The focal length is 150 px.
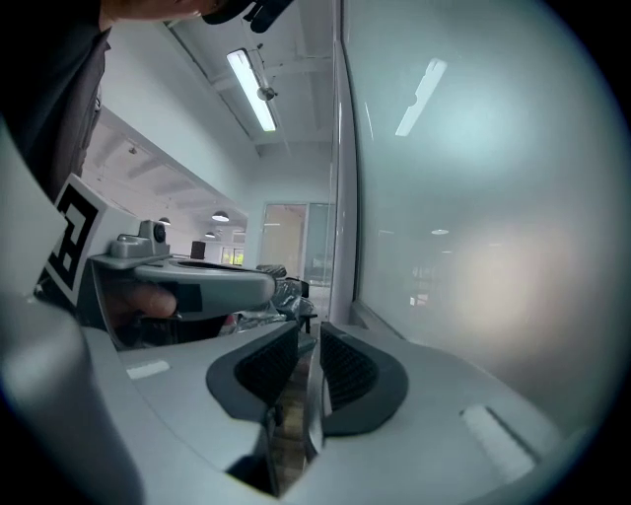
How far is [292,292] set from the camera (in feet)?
5.416

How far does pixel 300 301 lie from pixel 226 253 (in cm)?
315.5

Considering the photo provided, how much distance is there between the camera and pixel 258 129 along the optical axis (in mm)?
2412

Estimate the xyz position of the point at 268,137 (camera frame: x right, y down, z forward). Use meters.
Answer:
(-0.948, -2.369, 2.631)

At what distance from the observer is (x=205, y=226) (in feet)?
12.642

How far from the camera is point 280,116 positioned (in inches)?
84.26

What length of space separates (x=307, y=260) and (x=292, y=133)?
2648mm

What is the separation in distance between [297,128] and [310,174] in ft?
3.218

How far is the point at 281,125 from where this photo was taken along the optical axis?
7.674ft

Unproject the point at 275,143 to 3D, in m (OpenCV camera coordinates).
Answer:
(-0.834, -2.333, 2.805)

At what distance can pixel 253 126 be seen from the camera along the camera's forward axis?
2.332 meters

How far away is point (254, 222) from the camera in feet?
10.073

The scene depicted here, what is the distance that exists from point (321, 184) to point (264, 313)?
2818 mm

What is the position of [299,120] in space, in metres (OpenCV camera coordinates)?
(-0.266, -2.387, 2.236)

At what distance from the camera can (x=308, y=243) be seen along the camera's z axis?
307.2 cm

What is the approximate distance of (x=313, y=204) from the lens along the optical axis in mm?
3053
